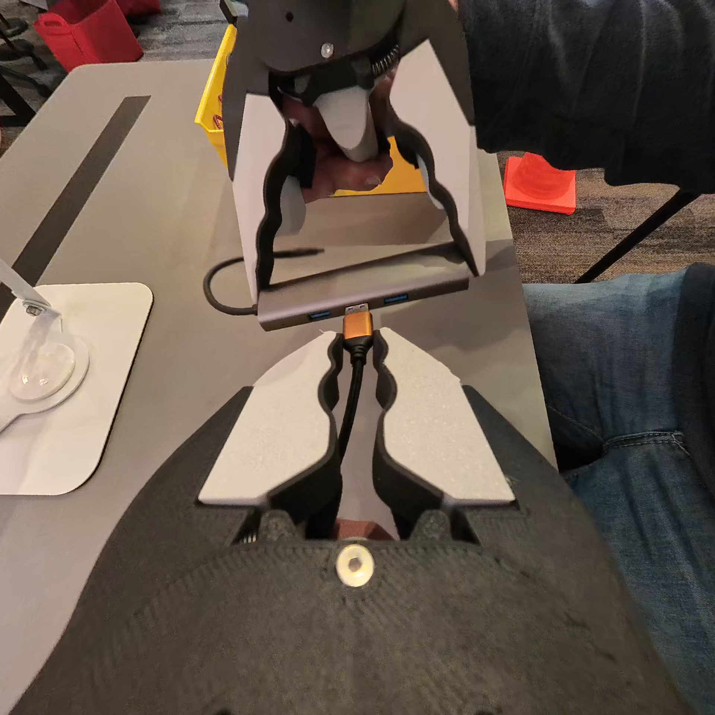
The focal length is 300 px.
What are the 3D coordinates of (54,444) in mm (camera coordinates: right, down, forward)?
(-283, 81, 280)

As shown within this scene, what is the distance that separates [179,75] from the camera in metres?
0.546

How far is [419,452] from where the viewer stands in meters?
0.072

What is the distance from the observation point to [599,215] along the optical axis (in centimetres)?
128.1

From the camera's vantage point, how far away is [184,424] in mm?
285

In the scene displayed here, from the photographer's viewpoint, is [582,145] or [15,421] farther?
[15,421]

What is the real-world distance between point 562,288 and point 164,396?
50.0cm

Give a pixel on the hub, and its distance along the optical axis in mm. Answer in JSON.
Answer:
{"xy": [387, 288], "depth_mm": 152}

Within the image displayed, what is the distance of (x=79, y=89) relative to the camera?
0.542 metres

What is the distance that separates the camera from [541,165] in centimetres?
119.0

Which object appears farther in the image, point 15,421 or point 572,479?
point 572,479

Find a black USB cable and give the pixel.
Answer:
(350, 394)

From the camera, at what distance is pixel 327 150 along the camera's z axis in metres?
0.199

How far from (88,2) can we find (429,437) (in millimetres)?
3269

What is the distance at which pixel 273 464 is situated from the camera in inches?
2.74

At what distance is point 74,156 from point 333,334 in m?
0.625

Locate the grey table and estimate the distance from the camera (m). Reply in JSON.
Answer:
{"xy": [135, 232], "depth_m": 0.391}

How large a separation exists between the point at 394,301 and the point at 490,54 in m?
0.182

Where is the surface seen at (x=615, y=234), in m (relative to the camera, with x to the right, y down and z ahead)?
(1.065, -0.510, 1.239)

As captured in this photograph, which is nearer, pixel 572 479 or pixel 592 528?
pixel 592 528
